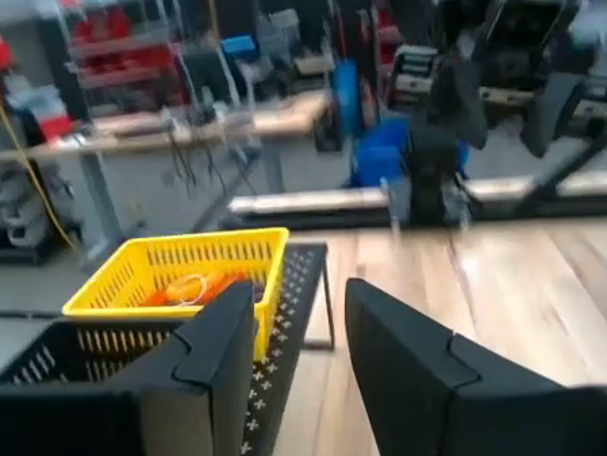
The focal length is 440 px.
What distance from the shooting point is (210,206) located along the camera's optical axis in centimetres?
306.1

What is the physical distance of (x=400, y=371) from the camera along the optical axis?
3.00 inches

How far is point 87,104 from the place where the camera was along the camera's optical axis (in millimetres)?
4611

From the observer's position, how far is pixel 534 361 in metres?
0.469

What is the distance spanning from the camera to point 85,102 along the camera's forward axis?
4.598 m

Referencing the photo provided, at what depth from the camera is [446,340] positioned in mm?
75

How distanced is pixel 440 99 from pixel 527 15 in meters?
0.086

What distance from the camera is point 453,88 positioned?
14.53 inches

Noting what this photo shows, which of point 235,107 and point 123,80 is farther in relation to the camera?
point 123,80

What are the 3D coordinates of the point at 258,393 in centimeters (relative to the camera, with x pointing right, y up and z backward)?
(-3.0, -10.9, -28.6)

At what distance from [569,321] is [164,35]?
15.304 feet

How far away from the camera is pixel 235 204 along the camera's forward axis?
3.095 feet

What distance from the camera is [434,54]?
37.5 centimetres

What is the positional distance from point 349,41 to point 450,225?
380.8cm

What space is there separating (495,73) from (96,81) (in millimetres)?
4937

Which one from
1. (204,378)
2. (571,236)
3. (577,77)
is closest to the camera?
(204,378)

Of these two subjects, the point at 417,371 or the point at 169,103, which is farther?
the point at 169,103

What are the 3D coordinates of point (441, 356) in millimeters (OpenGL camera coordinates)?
(21, -20, -69)

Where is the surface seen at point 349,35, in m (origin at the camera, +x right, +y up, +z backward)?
(0.418, 1.789, -4.115)

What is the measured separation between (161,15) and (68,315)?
478.2 cm

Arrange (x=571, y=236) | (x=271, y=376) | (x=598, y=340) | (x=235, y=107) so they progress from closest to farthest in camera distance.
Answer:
(x=271, y=376)
(x=598, y=340)
(x=571, y=236)
(x=235, y=107)

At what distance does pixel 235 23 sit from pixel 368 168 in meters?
2.860
